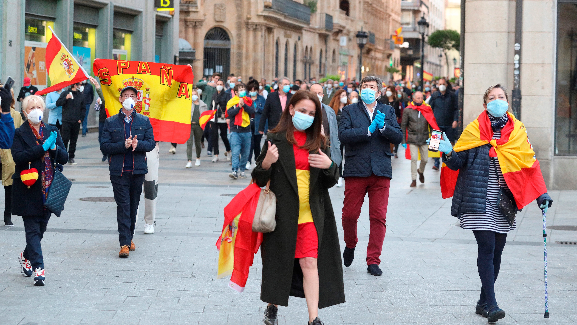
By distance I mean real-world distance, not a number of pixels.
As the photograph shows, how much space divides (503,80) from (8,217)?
347 inches

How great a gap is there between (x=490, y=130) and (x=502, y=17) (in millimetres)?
8316

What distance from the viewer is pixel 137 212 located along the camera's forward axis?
326 inches

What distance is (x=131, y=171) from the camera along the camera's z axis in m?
7.51

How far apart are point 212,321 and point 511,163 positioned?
8.13ft

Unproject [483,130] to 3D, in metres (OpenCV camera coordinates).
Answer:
(1.47, -0.24, 5.57)

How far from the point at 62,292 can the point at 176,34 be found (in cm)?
2561

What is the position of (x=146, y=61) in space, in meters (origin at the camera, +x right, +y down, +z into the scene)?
(-2.17, -1.54, 11.26)

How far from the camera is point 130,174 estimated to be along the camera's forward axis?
754cm

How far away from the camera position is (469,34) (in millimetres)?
13422

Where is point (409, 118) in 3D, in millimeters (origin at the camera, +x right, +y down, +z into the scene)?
(2327, -856, 14211)

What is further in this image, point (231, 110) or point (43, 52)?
point (43, 52)

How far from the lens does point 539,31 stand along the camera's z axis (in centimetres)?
1315

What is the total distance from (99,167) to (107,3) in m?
10.8

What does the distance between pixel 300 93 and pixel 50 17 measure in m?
19.0

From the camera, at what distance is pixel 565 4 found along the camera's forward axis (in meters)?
13.2

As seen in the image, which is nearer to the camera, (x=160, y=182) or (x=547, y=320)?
(x=547, y=320)

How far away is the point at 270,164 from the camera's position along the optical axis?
4.79 meters

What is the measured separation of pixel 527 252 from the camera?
26.7ft

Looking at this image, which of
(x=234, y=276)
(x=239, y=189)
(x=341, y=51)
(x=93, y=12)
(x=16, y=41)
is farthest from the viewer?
(x=341, y=51)

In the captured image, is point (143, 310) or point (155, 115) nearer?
point (143, 310)

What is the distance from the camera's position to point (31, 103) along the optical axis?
6375mm

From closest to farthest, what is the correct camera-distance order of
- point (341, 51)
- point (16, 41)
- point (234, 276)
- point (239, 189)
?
point (234, 276), point (239, 189), point (16, 41), point (341, 51)
